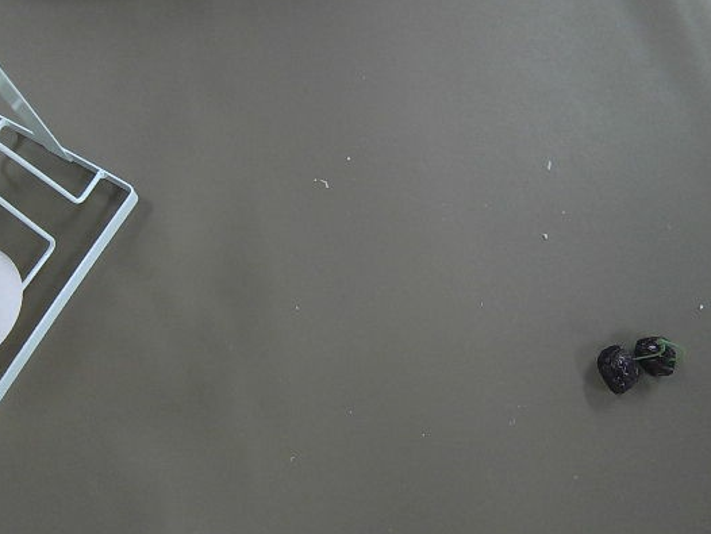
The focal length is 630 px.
(1) Length of the straight line joining point (421,206) and point (389,18)?
Options: 15.6 cm | 7.6 cm
Solution: 15.6 cm
(2) What is the depth value of point (679,352)?
Options: 43.4 cm | 130.5 cm | 75.3 cm
Solution: 43.4 cm
(3) How far is point (143,525) to point (679,352)?
Options: 4.2 cm | 36.5 cm | 8.7 cm | 17.8 cm
Solution: 36.5 cm
(4) I need the depth offset of point (389,18) relative to point (143,525), please.
Options: 6.1 cm | 11.7 cm | 3.2 cm | 22.4 cm
Solution: 11.7 cm
(5) What is the depth value of point (581,58)?
Options: 49.4 cm | 30.2 cm
Solution: 49.4 cm
(6) i need the depth for point (484,260)
Options: 142.8 cm | 43.9 cm | 79.2 cm
Solution: 43.9 cm
(7) Please tell me the depth of point (394,484) as seen from the camera.
Options: 39.2 cm | 24.5 cm | 15.3 cm
Solution: 39.2 cm
